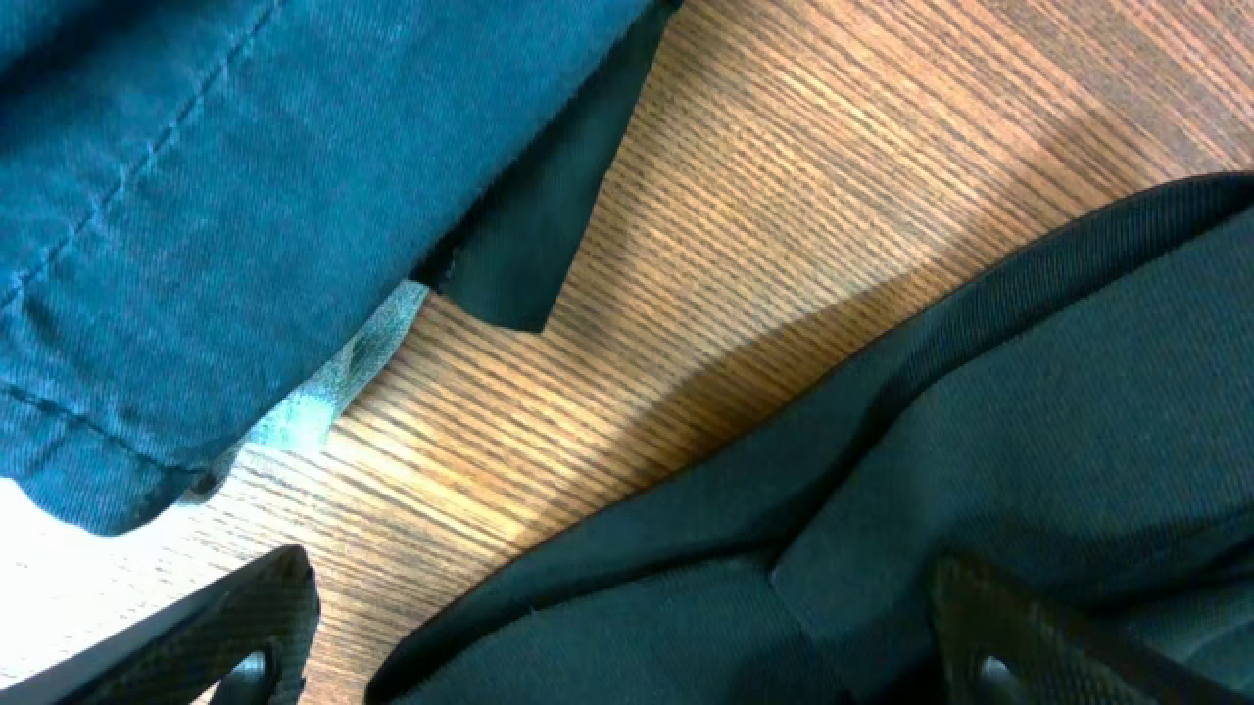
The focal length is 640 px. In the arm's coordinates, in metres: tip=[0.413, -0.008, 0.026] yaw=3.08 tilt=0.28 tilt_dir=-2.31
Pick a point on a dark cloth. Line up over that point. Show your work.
Dark cloth: pixel (1025, 437)
Spot straight below the gripper: (591, 475)
Gap right in the picture ≈ 0.087 m
Gap up in the picture ≈ 0.009 m
Picture right, in the arm's axes = (cos(yaw), sin(yaw)) = (cos(3.08), sin(3.08)) = (-0.998, 0.062)
Picture up, in the arm's axes = (-sin(yaw), cos(yaw)) = (-0.062, -0.998)
Move = gap right × picture right + gap up × picture up = 0.087 × (-0.998, 0.062) + 0.009 × (-0.062, -0.998) = (-0.087, -0.004) m
New position = tip + move = (0.413, -0.008) + (-0.087, -0.004) = (0.326, -0.012) m
Distance to move = √((-0.087)² + (-0.004)²) = 0.087 m
Lined up to begin with (within 0.02 m)? 0.087 ≥ 0.02, so no
